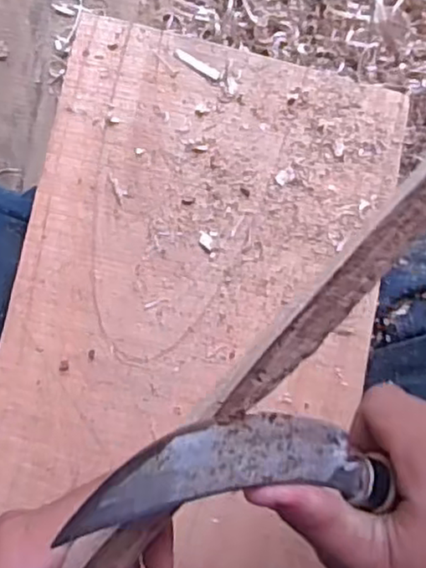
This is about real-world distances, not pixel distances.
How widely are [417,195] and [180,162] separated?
21.0 cm

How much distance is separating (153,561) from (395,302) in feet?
0.692

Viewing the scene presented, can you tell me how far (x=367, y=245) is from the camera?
0.615 ft

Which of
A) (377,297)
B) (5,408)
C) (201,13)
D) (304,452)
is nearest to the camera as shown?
(304,452)

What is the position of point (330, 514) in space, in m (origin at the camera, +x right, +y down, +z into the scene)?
(0.038, 0.076, 0.237)

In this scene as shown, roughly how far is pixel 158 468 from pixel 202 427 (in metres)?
0.019

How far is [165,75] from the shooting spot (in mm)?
375

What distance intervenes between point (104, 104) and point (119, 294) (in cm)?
10.9

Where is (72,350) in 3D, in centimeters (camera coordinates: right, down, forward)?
(-7.6, 3.6, 36.0)

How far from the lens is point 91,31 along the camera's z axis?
36.8cm

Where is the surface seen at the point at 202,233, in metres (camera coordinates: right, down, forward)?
(-0.006, -0.029, 0.375)

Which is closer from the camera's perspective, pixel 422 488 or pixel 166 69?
pixel 422 488

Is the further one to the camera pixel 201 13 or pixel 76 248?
pixel 201 13

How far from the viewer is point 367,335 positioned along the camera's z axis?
0.392 meters

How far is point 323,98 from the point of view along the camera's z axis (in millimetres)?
393

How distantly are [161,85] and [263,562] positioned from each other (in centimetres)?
27.0

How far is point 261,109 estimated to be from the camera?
0.385 metres

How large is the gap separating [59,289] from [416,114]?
1.167 feet

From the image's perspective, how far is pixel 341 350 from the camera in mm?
389

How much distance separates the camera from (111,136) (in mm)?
368

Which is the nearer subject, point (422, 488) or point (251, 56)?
point (422, 488)

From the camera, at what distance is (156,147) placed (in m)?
0.372

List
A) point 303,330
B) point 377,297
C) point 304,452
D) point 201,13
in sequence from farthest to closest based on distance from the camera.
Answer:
point 201,13 > point 377,297 > point 304,452 > point 303,330
